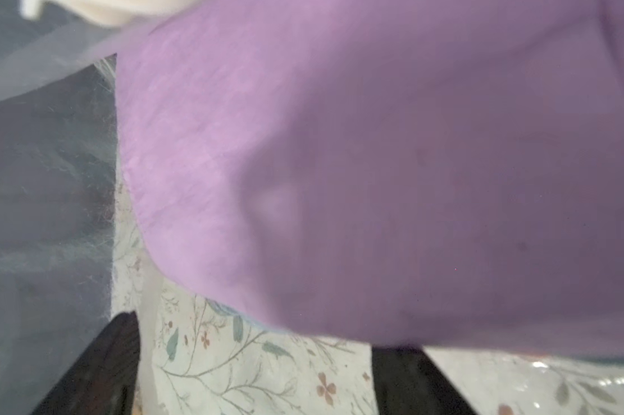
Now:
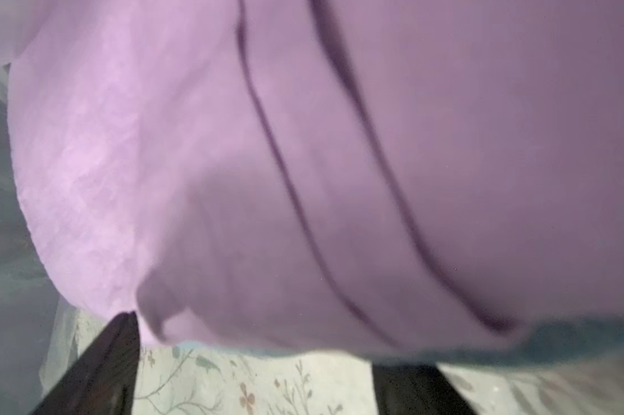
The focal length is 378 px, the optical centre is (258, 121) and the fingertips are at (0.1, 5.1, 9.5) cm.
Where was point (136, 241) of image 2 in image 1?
[296, 221]
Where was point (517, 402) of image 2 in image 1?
out of view
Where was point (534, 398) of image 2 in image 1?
out of view
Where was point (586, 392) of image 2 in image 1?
out of view
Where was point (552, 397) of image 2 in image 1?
out of view
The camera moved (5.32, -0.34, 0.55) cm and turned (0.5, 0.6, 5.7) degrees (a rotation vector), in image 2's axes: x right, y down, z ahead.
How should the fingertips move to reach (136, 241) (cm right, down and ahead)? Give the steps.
Match in image 1: (296, 221)
Lens distortion: small
With the camera's turn undone = (296, 221) rotated by (-0.5, -0.6, -5.7) degrees = (302, 220)
Disparity in x = 302 - 136 = 166 px
Pixels from centre = 302 - 258 = 44 px
Depth = (focal length · move right - pixels from centre · move ahead) / disparity = (378 · 5.32 - 44 · 0.55) / 166 = (2010.96 - 24.2) / 166 = 1986.76 / 166 = 12.0 cm
Right of the camera ≈ -3.9 cm
Down from the camera ≈ 3.6 cm
Offset = (right, down, depth) - fingertips = (-3.9, 3.6, 12.0) - (0.1, 5.1, 9.5) = (-4.0, -1.5, 2.5) cm
Between the fingers? no
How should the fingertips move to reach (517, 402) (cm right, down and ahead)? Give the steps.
Match in image 1: out of view, so can't triangulate
Depth ≈ 10.3 cm
Right of the camera ≈ 7.1 cm
Down from the camera ≈ 7.2 cm
Offset = (right, down, depth) - fingertips = (7.1, 7.2, 10.3) - (0.1, 5.1, 9.5) = (7.0, 2.1, 0.8) cm
Between the fingers? no
